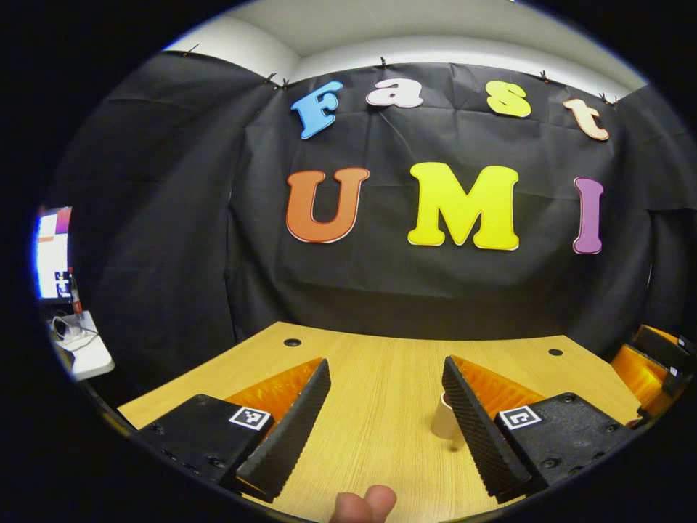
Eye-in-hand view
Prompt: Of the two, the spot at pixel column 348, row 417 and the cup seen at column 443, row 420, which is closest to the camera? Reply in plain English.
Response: Of the two, the spot at pixel column 348, row 417 and the cup seen at column 443, row 420, the one nearest the camera is the cup seen at column 443, row 420.

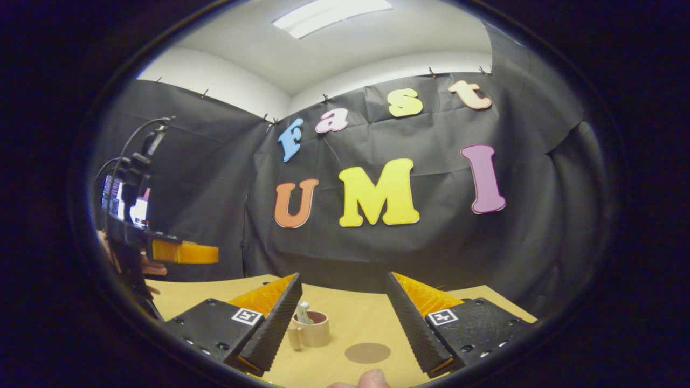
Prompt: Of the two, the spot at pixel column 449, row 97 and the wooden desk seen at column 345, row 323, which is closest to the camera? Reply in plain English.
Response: Of the two, the spot at pixel column 449, row 97 and the wooden desk seen at column 345, row 323, the one nearest the camera is the wooden desk seen at column 345, row 323.

